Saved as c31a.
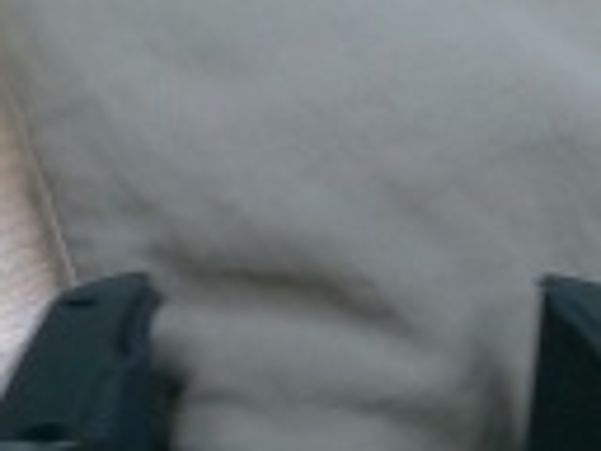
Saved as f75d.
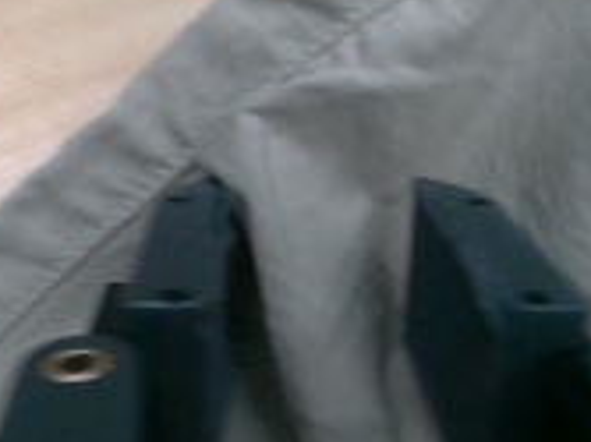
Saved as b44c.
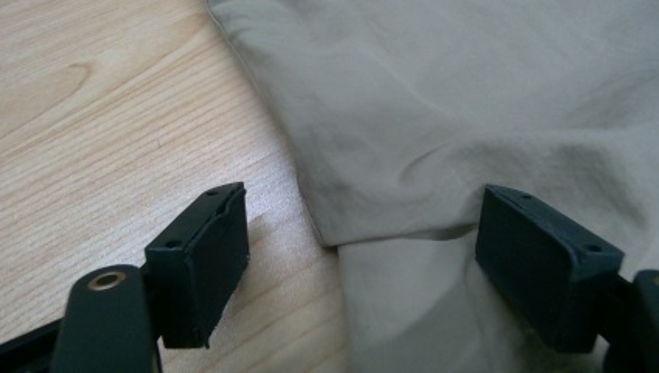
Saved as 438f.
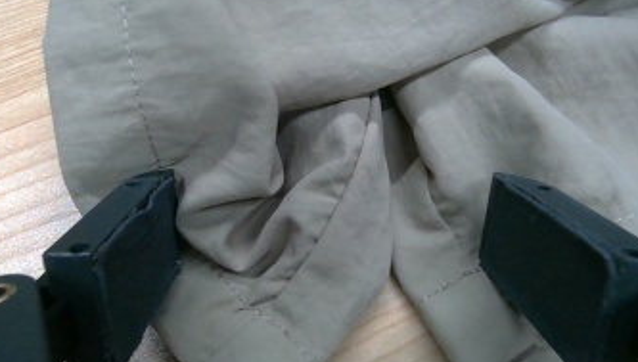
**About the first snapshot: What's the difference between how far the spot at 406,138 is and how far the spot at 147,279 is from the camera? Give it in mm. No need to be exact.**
23

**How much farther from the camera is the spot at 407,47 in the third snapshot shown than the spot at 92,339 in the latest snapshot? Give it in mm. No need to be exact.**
66

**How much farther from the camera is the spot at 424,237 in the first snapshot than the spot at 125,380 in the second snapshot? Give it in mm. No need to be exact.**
50

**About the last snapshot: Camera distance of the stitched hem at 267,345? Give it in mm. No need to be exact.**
80

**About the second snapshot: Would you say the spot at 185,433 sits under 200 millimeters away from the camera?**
yes

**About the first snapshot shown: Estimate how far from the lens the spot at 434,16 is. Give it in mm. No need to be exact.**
141

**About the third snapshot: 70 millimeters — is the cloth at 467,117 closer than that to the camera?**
no

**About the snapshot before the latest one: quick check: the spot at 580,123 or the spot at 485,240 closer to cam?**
spot at 485,240

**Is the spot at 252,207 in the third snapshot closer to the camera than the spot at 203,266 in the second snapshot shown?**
no

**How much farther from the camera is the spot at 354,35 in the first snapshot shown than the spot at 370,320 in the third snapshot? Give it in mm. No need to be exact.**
50

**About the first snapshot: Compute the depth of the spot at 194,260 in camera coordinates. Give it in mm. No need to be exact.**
112

